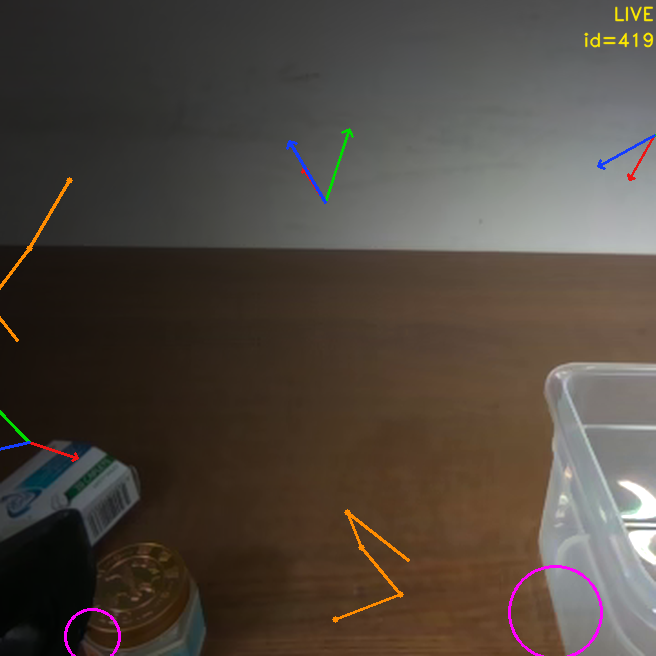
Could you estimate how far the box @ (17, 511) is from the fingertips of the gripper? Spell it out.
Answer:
two hundred forty-seven millimetres
